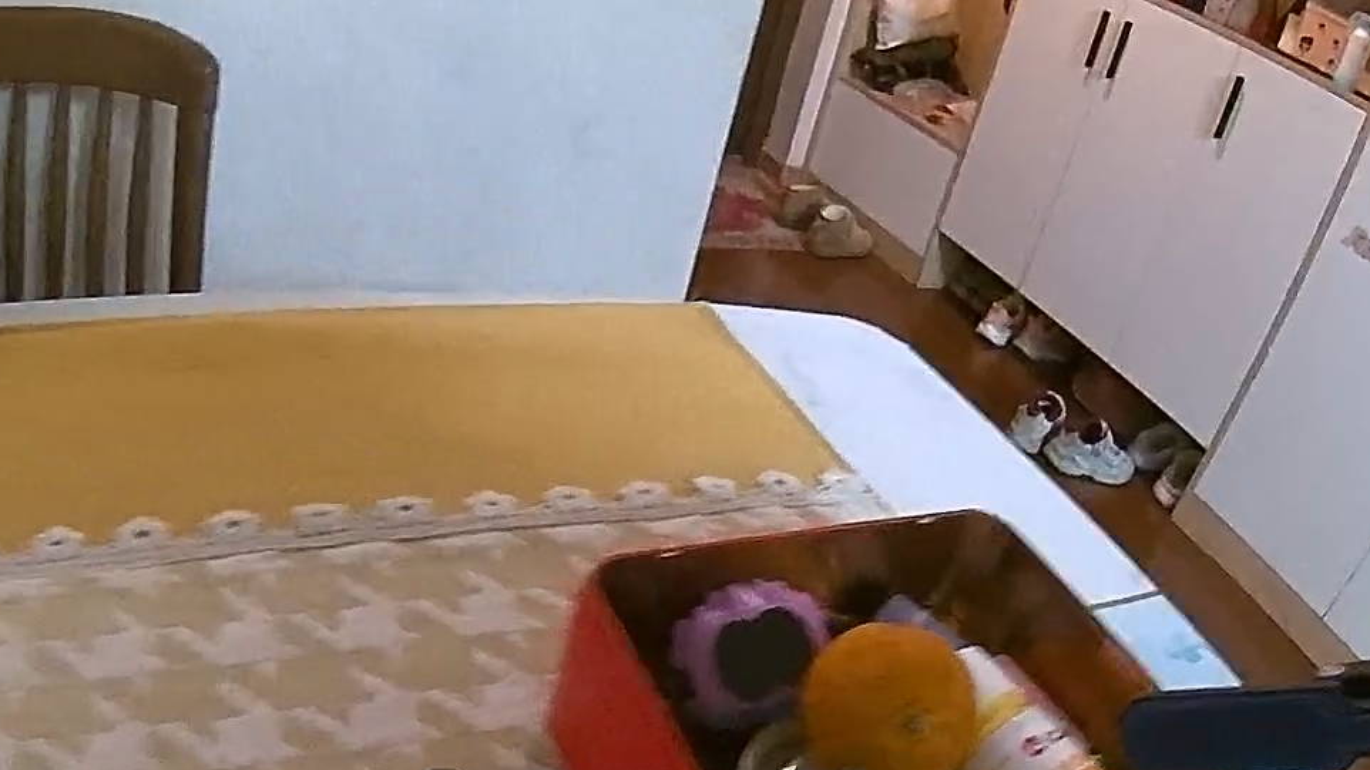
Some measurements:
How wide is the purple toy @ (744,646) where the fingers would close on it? Side to side, the width of the purple toy @ (744,646) is about 0.048 m.
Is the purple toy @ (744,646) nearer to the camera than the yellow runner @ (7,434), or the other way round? Of the two, the yellow runner @ (7,434) and the purple toy @ (744,646), the one nearest the camera is the purple toy.
